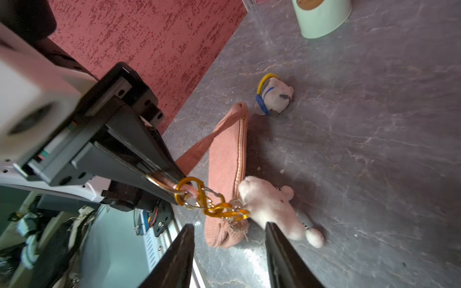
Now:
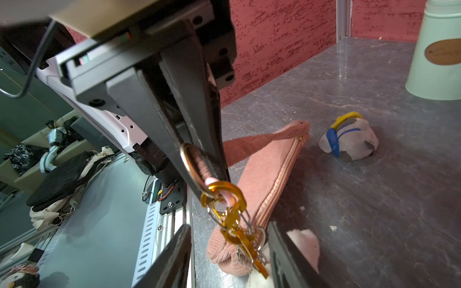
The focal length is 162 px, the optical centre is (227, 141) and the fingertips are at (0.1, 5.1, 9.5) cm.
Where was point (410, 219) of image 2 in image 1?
[325, 137]
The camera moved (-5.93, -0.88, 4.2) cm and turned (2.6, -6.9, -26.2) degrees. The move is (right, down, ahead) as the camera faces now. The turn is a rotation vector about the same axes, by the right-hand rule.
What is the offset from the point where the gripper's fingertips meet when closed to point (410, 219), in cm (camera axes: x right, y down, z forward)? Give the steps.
Match in image 1: (325, 137)
Lens distortion: small
Without the rotation = (325, 137) rotated by (-2.6, 6.9, 26.2) degrees = (343, 196)
Parallax in x = 343 - 410 = -67 px
Pixels from centre = 343 - 227 = 116 px
Depth = (focal length * move right - pixels from centre * move ahead) / parallax = (162 * (-5.93) - 116 * 4.2) / (-67) = (-960.66 - 487.2) / (-67) = -1447.86 / (-67) = 21.6 cm
Right of the camera: about 24.5 cm
Down from the camera: about 9.9 cm
From the fingertips = (right, down, depth) - fingertips = (24.5, 9.9, 21.6) - (0.1, 5.1, 9.5) = (24.4, 4.8, 12.1) cm
Would the fingertips close on that exact spot? no
